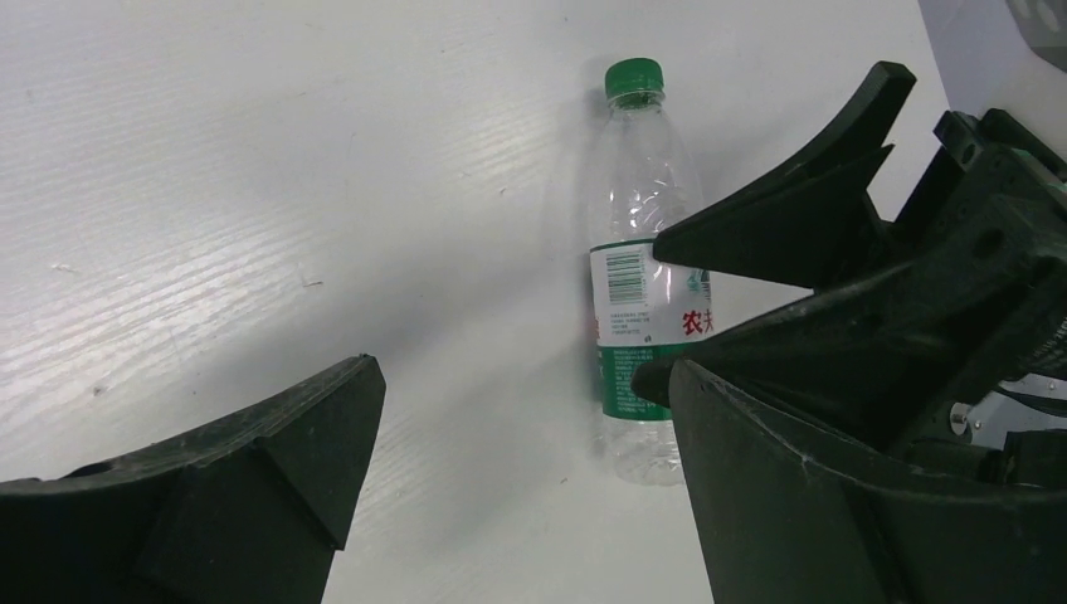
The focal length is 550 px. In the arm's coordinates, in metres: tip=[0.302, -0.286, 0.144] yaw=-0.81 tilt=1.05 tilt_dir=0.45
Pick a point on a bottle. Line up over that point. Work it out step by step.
Bottle: pixel (642, 181)
Where the gripper would land: (405, 361)
Offset right in the image ≈ 0.117 m
Offset up in the image ≈ 0.097 m
Image right, in the arm's axes = (cos(yaw), sin(yaw)) = (cos(-0.81), sin(-0.81)) = (0.689, -0.724)
Image up, in the arm's axes = (-sin(yaw), cos(yaw)) = (0.724, 0.689)
Move = offset right × image right + offset up × image up = 0.117 × (0.689, -0.724) + 0.097 × (0.724, 0.689) = (0.151, -0.018) m
Target = tip + move = (0.302, -0.286) + (0.151, -0.018) = (0.453, -0.304) m
Length of the move = √(0.151² + (-0.018)²) = 0.152 m
Lined up before the move (within 0.02 m)? 0.152 ≥ 0.02, so no
